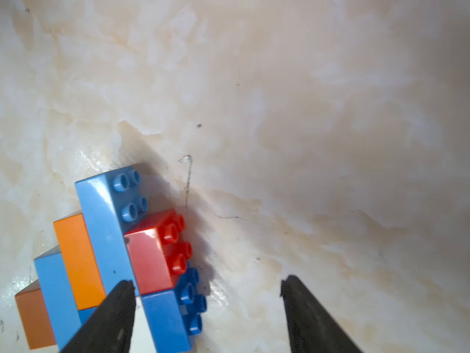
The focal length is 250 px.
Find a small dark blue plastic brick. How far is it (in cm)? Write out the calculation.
Location: (174, 307)
Endpoints: (170, 289), (188, 350)
Span in pixels = sqrt((188 - 170)^2 + (350 - 289)^2) = 64 px
Actual span: about 3.2 cm
Distance from the camera = focal length * actual span / span in pixels = 250 * 3.2 / 64 = 12.5 cm
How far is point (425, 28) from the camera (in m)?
0.131
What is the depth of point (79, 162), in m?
0.167
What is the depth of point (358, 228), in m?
0.141
